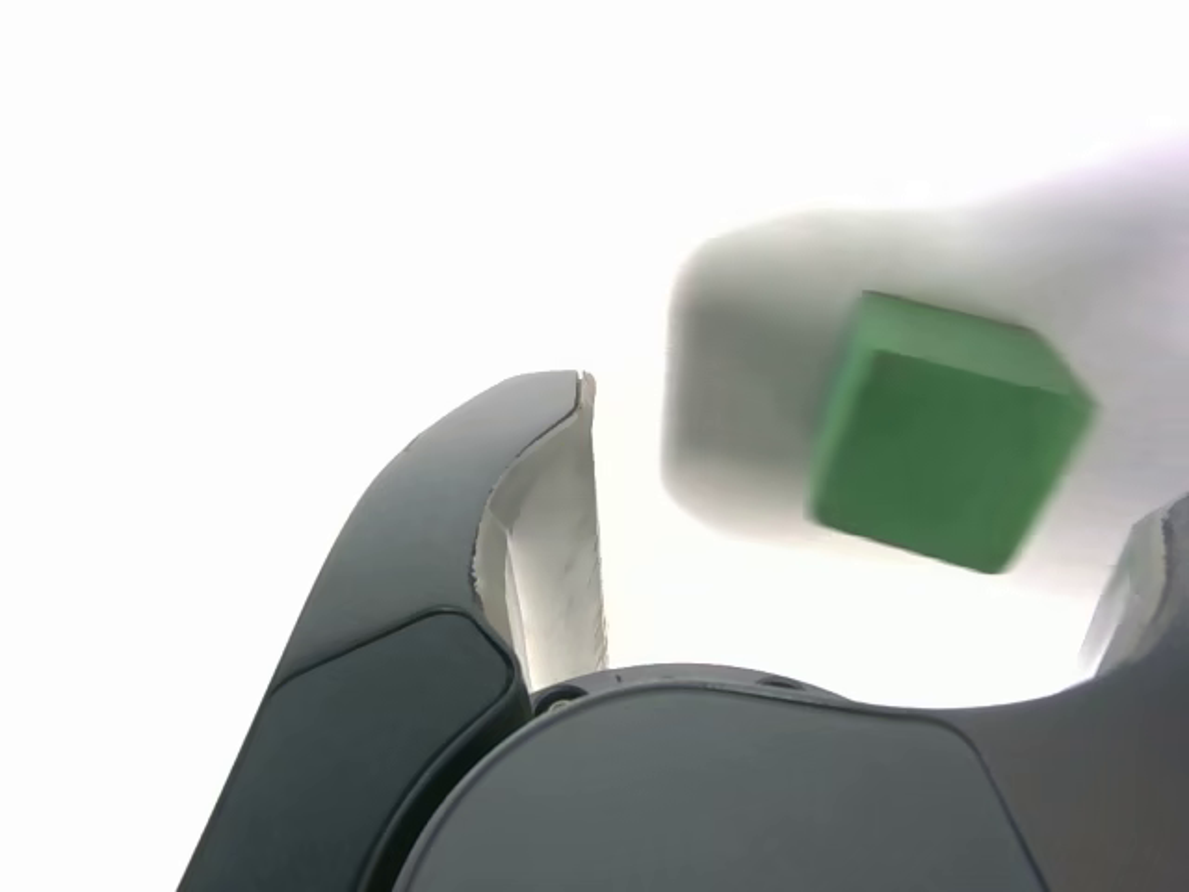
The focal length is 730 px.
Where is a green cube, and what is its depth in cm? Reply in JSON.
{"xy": [955, 419], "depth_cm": 13.4}
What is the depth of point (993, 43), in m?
0.130
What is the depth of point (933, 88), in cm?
13.6
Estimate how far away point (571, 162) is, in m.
0.162
